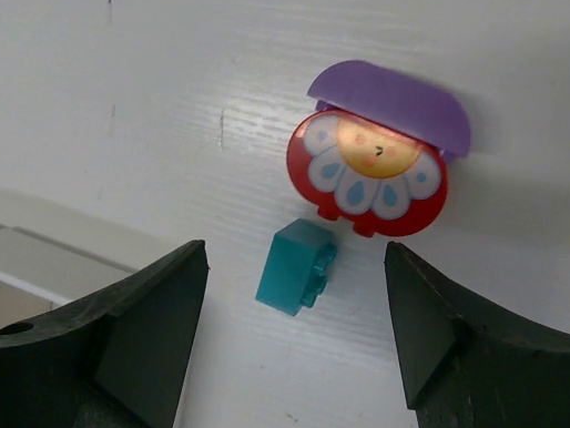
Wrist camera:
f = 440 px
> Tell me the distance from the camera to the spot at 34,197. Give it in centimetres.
26.1 cm.
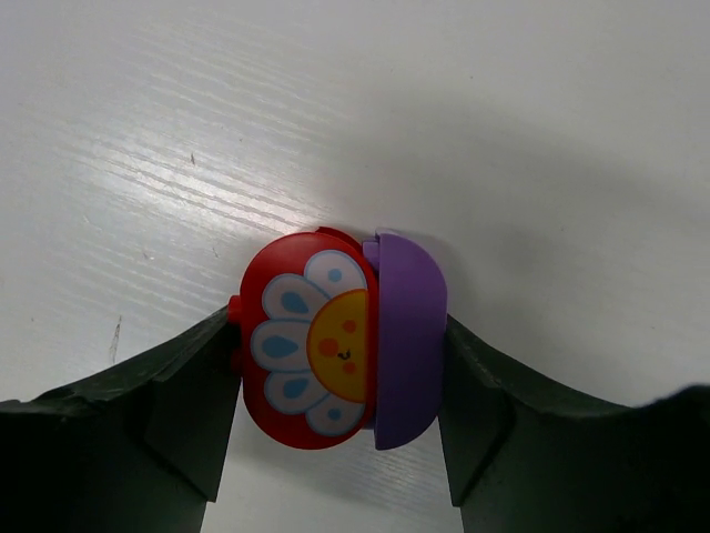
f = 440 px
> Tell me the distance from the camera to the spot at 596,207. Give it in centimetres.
14.9 cm.
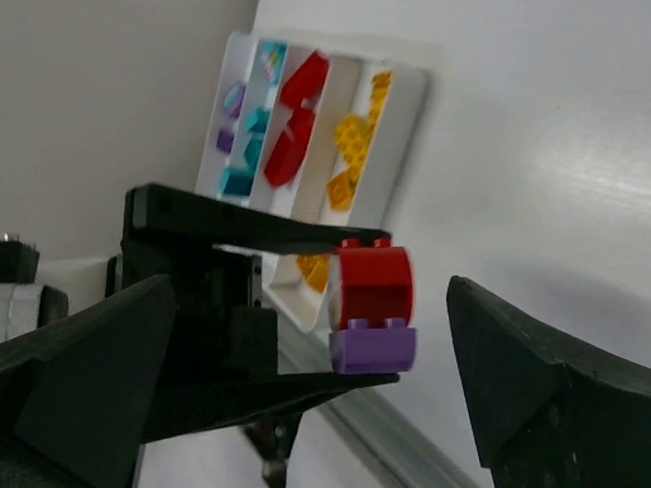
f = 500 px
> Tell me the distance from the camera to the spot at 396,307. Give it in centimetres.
21.9 cm.
